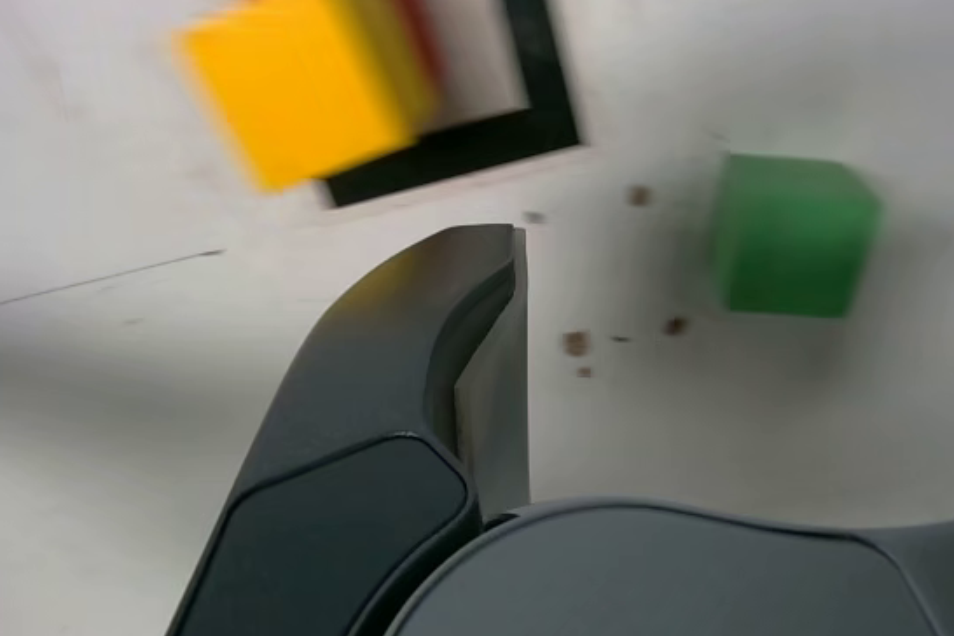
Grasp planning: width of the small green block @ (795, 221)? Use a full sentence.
To grasp the small green block @ (795, 221), the gripper must open about 5.0 centimetres.
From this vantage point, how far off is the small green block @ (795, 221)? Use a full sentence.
Measured from the camera, the small green block @ (795, 221) is 21.2 centimetres away.
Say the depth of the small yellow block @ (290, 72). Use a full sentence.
The range from the camera to the small yellow block @ (290, 72) is 15.2 centimetres.
